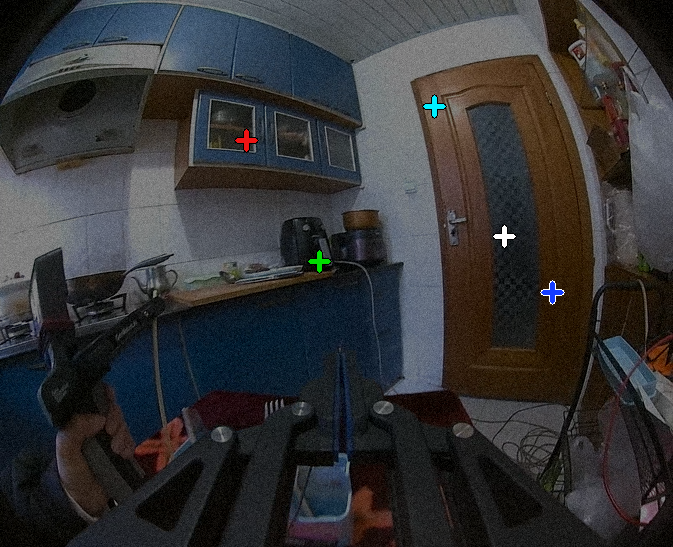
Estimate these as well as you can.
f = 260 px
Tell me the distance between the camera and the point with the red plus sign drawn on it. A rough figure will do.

Judging by eye, the point with the red plus sign drawn on it is 38 in from the camera.

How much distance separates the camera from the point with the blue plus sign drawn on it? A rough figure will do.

The distance from the camera to the point with the blue plus sign drawn on it is 37 in.

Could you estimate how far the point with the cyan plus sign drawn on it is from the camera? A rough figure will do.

The range from the camera to the point with the cyan plus sign drawn on it is 42 in.

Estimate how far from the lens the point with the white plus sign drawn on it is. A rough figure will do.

From the viewpoint of this photo, the point with the white plus sign drawn on it is 41 in away.

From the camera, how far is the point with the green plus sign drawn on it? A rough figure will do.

The distance from the camera to the point with the green plus sign drawn on it is 50 in.

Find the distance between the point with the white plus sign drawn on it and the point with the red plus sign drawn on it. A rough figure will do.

From the point with the white plus sign drawn on it to the point with the red plus sign drawn on it it is 51 in.

